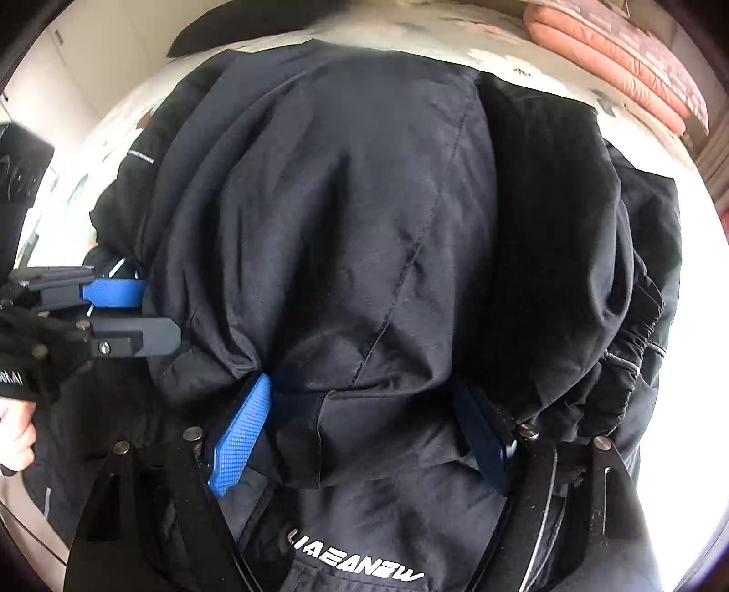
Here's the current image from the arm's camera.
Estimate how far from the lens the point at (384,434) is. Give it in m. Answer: 0.108 m
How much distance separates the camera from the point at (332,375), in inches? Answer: 3.9 in
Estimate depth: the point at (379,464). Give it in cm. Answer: 10.4 cm
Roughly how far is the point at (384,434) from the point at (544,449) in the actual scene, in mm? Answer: 66 mm
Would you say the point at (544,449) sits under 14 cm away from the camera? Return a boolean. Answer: true
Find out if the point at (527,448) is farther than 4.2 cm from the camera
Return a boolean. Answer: true
